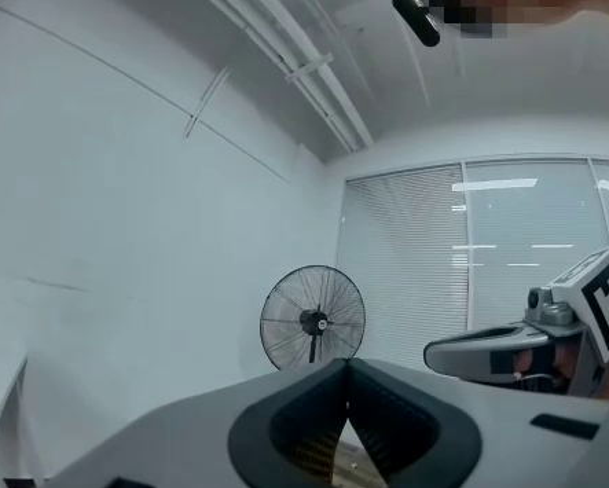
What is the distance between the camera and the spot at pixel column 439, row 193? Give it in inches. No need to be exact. 59 in
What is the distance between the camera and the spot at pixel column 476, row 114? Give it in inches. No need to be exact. 56 in
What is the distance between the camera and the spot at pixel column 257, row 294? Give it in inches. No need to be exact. 62 in
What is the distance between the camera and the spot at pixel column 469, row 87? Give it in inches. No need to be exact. 60 in
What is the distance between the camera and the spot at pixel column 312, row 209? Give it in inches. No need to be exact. 86 in
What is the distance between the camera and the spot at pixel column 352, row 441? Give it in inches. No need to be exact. 50 in
